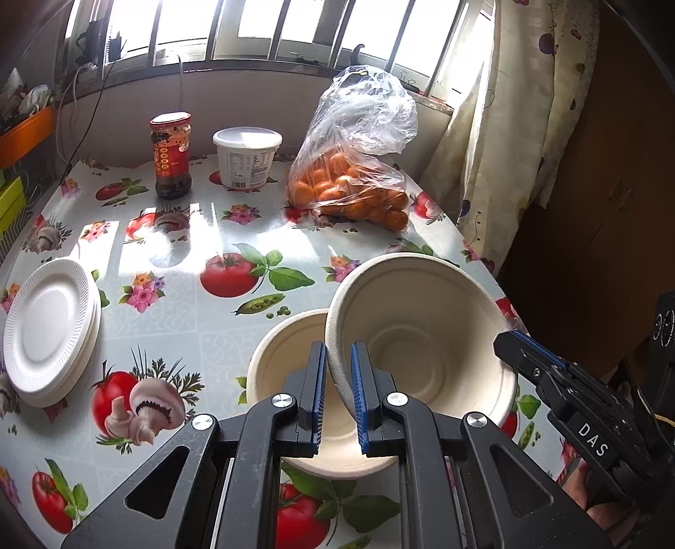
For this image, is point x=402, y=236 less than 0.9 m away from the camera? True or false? true
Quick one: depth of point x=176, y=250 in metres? 0.282
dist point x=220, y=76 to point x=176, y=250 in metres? 0.418
